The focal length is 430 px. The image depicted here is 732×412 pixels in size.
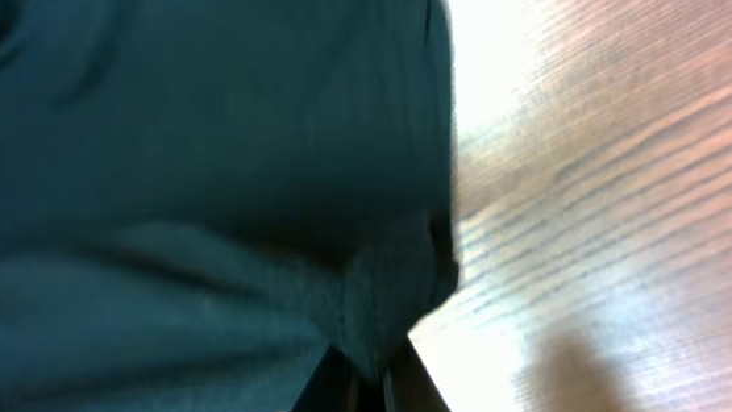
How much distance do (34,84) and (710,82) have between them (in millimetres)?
377

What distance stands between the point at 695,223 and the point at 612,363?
9.8 centimetres

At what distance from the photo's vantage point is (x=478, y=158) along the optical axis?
0.258m

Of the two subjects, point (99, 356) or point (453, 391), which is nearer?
point (99, 356)

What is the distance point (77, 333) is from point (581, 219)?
312 millimetres

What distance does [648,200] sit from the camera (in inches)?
9.36

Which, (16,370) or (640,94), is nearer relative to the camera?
(640,94)

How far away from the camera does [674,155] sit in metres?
0.229

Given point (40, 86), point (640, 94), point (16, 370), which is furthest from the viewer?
point (16, 370)

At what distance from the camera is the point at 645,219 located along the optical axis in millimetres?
240

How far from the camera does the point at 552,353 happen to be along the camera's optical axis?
0.274 metres

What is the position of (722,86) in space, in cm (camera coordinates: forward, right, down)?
(21.6, 18.5, -6.2)

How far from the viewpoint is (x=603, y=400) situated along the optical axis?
0.272 m

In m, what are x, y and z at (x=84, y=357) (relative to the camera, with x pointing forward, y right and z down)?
(0.267, -0.174, 0.094)

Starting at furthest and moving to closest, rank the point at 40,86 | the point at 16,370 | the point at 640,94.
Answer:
the point at 16,370, the point at 40,86, the point at 640,94

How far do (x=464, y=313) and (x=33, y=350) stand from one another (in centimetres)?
27.5

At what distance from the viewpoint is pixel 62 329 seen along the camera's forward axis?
0.870 ft

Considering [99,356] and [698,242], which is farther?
[99,356]

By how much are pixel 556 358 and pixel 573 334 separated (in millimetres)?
20

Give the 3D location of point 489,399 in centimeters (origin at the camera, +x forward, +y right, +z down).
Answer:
(29.3, 8.4, 13.1)

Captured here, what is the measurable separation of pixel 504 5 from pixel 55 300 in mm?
318

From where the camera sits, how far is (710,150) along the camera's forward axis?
22.4cm

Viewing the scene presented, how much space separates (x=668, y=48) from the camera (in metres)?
0.218
